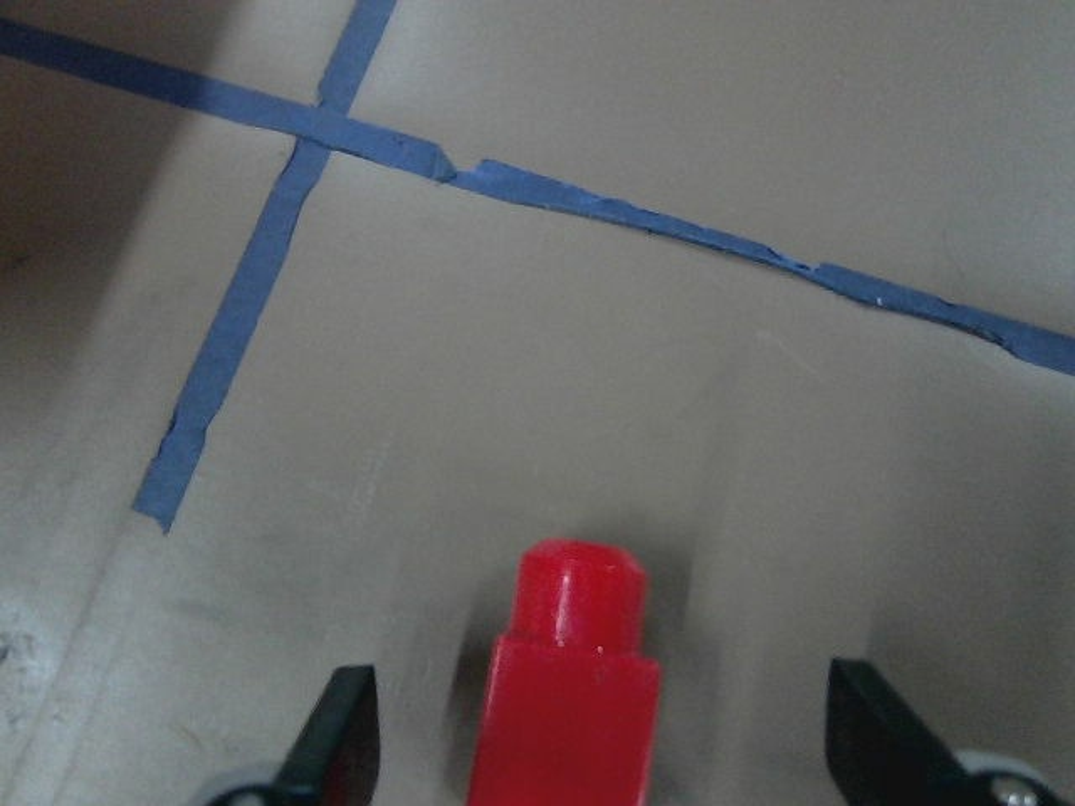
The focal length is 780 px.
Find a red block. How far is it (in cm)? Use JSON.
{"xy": [565, 739], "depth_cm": 13.8}
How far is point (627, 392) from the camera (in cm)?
18.7
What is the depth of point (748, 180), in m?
0.201
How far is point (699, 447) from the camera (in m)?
0.185
